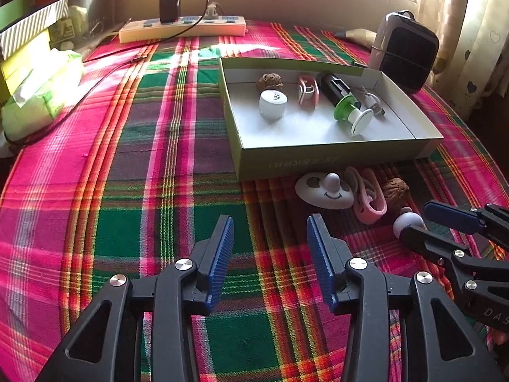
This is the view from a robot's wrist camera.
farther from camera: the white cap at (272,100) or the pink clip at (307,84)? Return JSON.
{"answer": "pink clip"}
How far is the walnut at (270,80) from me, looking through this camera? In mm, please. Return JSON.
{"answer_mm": 230}
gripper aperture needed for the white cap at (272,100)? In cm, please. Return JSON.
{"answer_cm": 2.6}
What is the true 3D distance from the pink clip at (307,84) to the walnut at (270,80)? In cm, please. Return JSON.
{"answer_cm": 5.7}
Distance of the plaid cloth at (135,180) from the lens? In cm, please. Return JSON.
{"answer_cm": 15.6}
